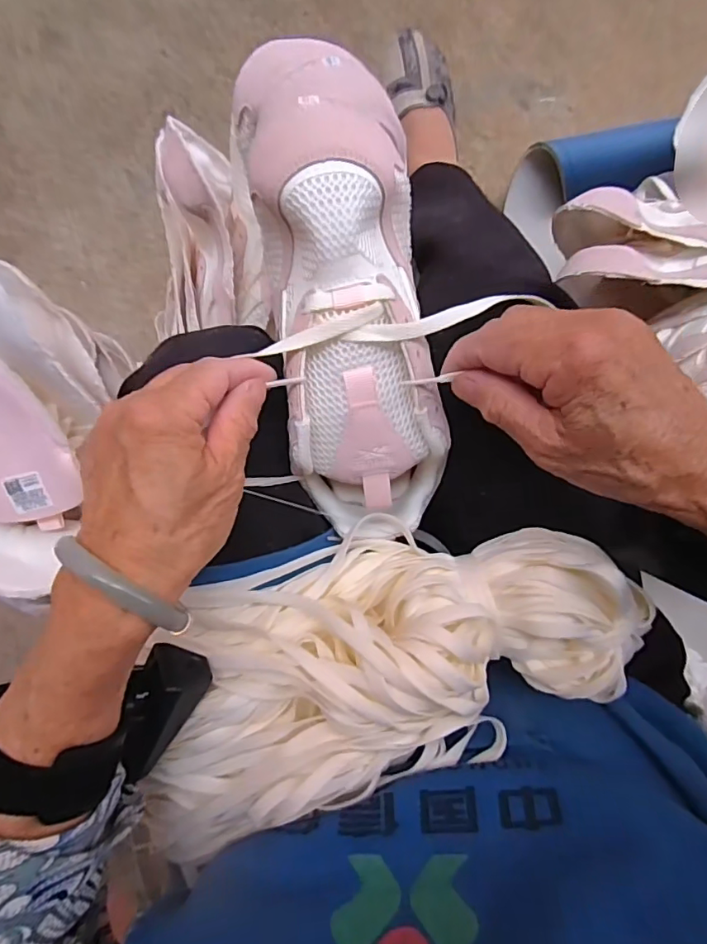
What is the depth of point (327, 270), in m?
0.252
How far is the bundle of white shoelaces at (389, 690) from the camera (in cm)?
29.1
